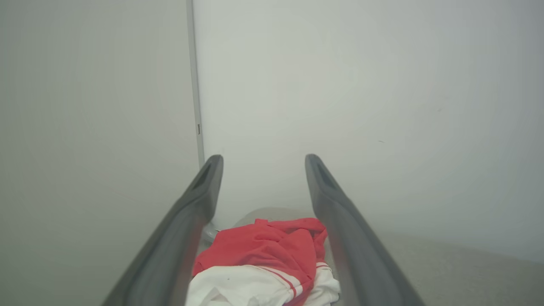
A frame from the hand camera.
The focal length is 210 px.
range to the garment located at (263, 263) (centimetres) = 29
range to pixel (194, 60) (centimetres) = 71
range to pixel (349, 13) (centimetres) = 51
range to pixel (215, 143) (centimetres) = 78
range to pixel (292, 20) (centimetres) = 57
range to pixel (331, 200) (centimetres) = 8
